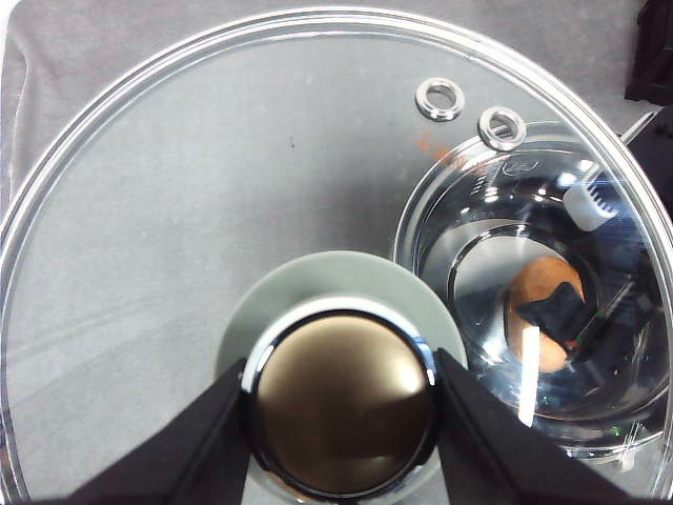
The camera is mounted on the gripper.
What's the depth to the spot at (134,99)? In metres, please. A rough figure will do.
0.16 metres, roughly.

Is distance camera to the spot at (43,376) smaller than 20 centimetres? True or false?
false

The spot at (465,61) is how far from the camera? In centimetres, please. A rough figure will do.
Maybe 17 centimetres.

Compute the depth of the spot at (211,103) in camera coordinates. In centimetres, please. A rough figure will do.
About 58 centimetres.

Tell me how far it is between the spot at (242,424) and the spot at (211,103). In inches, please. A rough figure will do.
Best guess: 21 inches.

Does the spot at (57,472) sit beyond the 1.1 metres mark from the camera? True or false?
false

